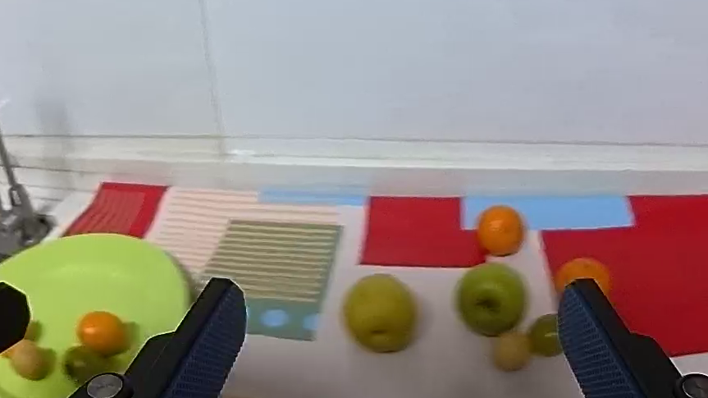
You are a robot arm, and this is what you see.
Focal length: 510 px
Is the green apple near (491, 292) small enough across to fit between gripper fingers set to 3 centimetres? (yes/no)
No.
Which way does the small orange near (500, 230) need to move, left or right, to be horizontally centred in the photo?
Left.
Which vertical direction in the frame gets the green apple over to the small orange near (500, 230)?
Up.
